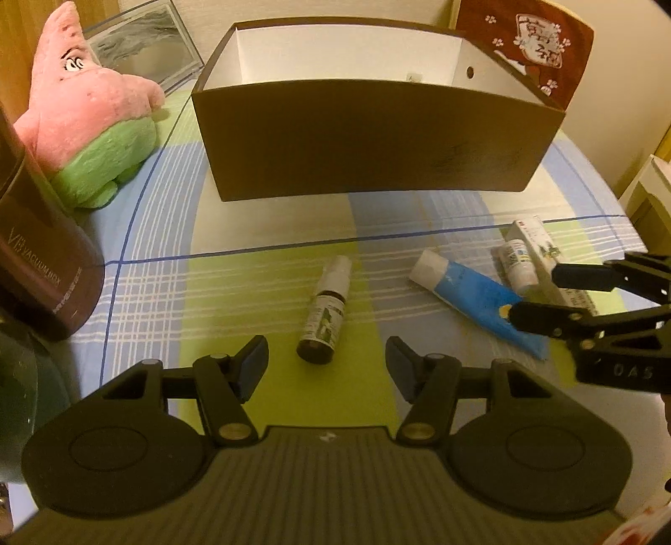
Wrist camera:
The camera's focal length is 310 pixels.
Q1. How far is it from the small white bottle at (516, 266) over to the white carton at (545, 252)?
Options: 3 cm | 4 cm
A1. 4 cm

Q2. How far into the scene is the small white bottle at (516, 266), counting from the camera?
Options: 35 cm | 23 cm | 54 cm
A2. 23 cm

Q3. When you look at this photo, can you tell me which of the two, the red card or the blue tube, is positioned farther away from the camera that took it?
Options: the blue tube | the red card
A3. the red card

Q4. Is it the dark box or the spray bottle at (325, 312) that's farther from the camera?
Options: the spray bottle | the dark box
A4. the dark box

